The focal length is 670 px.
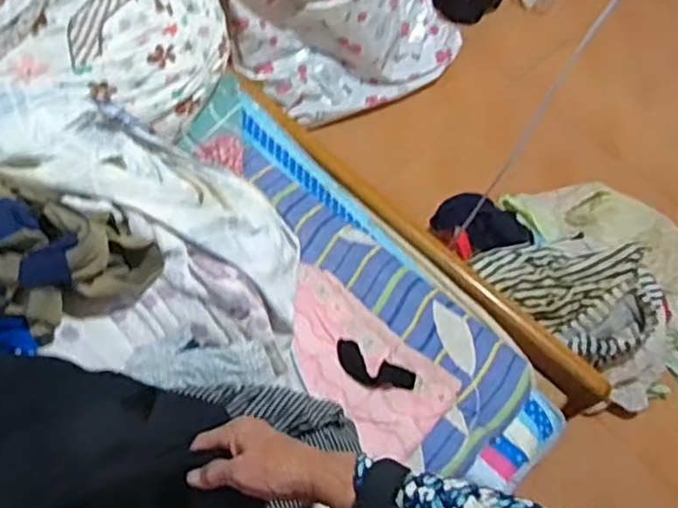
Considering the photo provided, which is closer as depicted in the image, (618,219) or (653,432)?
(653,432)

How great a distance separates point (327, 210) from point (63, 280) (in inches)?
19.93

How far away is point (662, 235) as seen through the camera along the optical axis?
1.752 m

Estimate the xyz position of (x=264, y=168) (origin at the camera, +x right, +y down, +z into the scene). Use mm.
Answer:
(-126, -144, 1111)

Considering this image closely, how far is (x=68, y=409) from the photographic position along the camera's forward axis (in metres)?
0.619

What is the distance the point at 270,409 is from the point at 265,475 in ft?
0.532

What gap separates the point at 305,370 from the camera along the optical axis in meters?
0.931

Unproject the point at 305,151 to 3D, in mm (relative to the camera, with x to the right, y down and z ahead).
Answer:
(-60, -176, 1144)

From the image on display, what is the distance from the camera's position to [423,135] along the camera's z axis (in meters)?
1.892

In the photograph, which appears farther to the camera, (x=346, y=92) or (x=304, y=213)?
(x=346, y=92)

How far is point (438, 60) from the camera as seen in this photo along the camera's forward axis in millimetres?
1863

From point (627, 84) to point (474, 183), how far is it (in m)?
0.506

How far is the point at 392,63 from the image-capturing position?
1.791 m

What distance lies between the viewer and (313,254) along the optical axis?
104.6 cm

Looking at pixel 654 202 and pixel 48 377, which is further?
pixel 654 202

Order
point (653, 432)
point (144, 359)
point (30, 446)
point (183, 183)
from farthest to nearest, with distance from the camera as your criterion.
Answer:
point (653, 432), point (183, 183), point (144, 359), point (30, 446)

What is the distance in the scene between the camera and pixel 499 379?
0.973 m

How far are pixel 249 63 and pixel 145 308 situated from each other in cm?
105.1

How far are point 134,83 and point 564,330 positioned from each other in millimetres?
913

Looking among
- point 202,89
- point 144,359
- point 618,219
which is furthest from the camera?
point 618,219

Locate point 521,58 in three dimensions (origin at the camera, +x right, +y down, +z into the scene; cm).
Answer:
(55.8, -60.3, 211.3)

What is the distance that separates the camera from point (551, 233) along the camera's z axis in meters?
1.538

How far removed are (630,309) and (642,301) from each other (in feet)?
0.119
